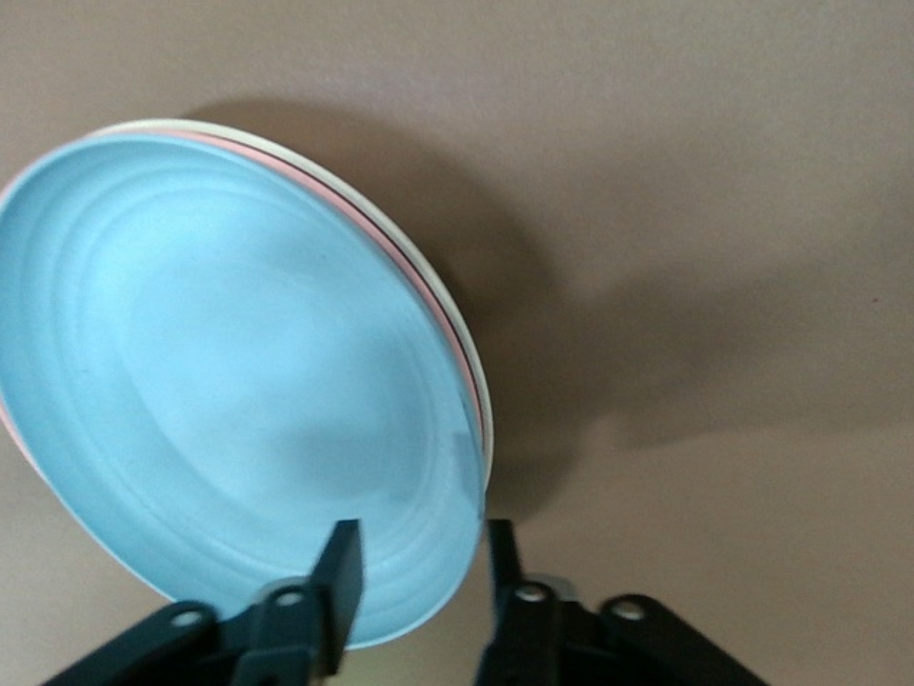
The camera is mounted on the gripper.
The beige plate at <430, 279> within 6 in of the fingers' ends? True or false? True
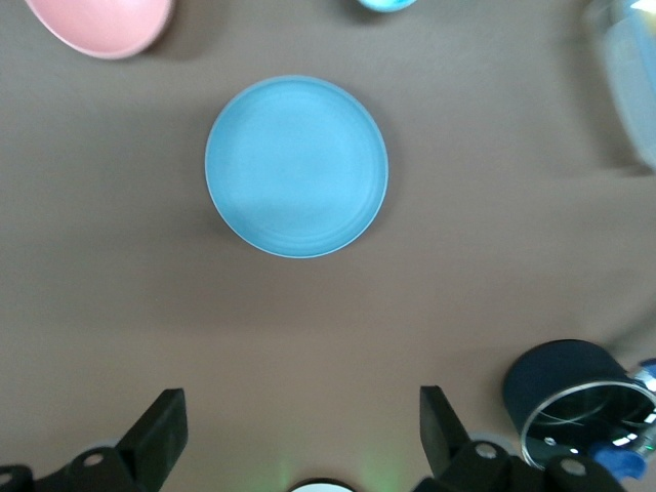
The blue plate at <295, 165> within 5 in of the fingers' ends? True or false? False
